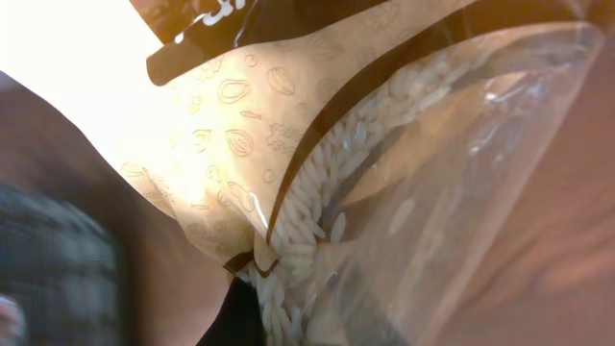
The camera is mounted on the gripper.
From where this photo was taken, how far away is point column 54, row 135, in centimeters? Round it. 32
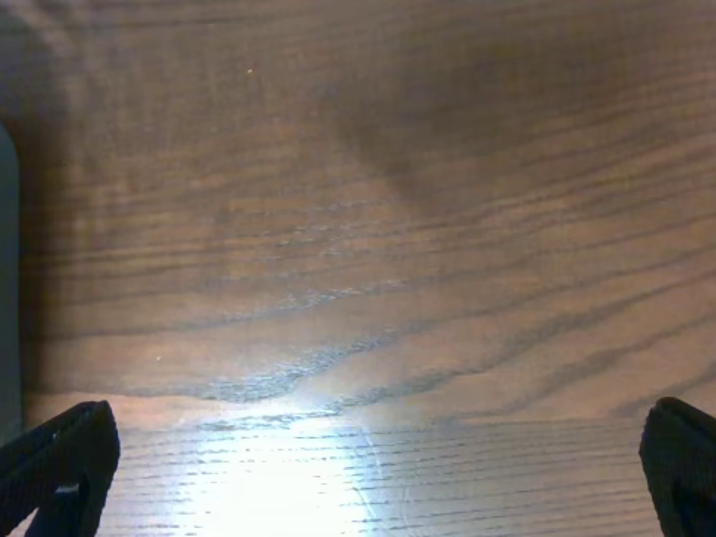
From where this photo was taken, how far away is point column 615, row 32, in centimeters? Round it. 21
